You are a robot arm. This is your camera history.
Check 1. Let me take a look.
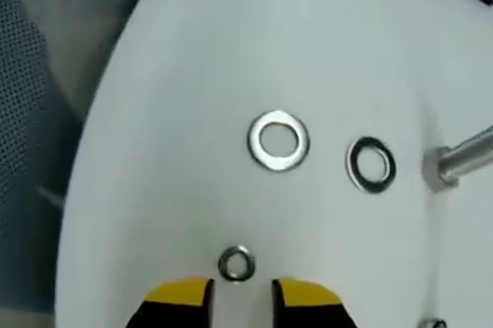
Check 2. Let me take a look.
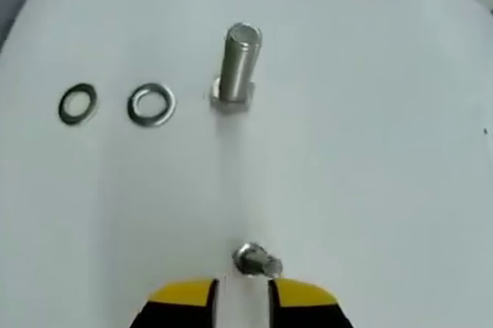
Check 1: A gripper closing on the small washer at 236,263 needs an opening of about two centimetres.
